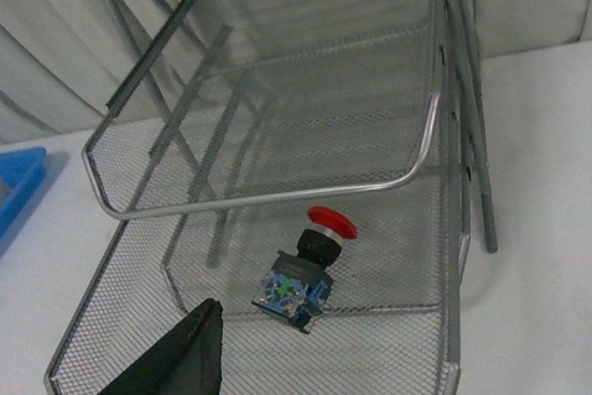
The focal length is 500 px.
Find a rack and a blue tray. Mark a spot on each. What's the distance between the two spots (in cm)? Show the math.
Rack: pixel (281, 60), depth ≈ 52.2 cm
Blue tray: pixel (20, 169), depth ≈ 72.9 cm
Difference across the image ≈ 43.8 cm
Depth difference = 72.9 − 52.2 = 20.7 cm
Total distance = √(difference across the image² + depth difference²) = √(43.8² + 20.7²) = 48.4 cm
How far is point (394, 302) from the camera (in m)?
0.418
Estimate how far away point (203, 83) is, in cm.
51.5
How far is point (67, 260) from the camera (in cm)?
58.3
